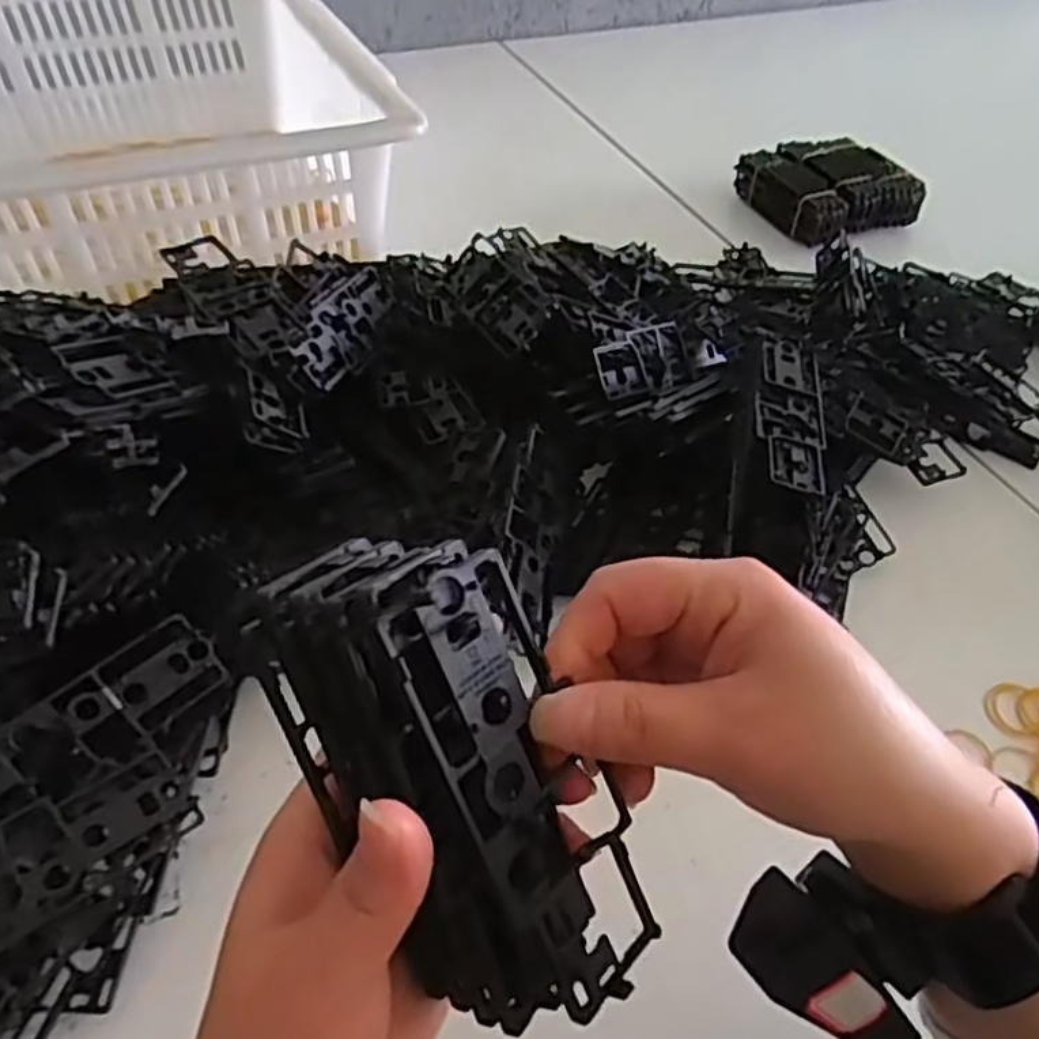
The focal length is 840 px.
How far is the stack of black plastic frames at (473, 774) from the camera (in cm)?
21.1
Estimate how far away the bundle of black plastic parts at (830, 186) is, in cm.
83.8
